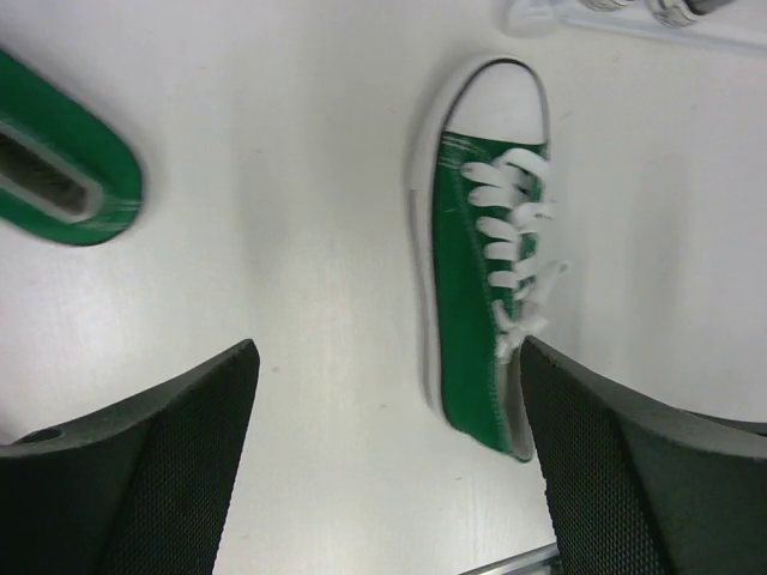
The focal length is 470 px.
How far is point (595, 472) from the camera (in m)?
0.093
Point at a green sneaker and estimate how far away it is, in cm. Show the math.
Pixel: (481, 161)
Edge pixels: (477, 60), (505, 452)
Size in the image = sqrt((505 - 477)**2 + (452 - 60)**2) = 393 px
Actual size ~ 25.2 cm
Distance from the camera = focal length * actual size / size in the image = 470 * 25.2 / 393 = 30.1 cm
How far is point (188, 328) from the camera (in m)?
0.282
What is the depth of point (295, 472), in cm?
32.4
